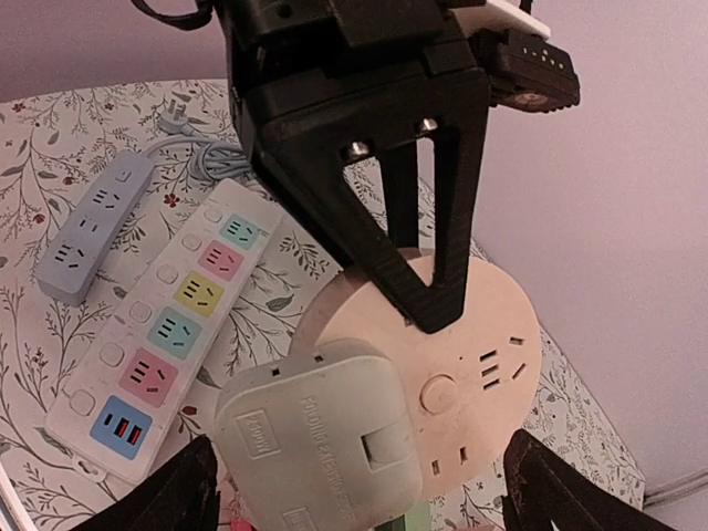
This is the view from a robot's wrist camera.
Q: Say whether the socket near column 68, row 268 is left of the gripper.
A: Yes
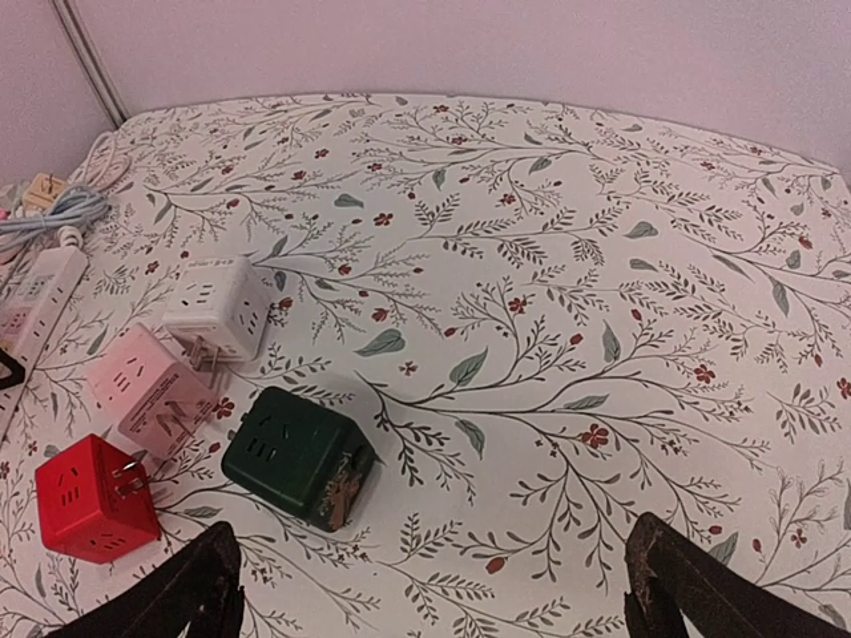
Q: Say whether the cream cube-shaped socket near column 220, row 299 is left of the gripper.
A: Yes
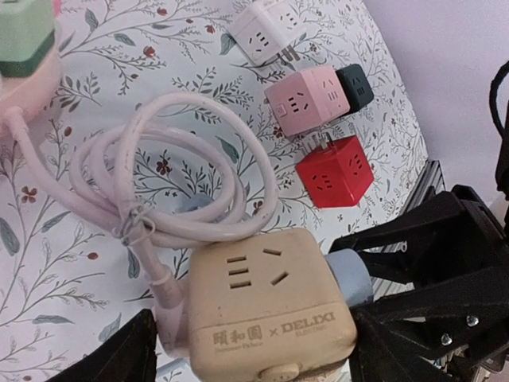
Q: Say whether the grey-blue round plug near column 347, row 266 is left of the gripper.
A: No
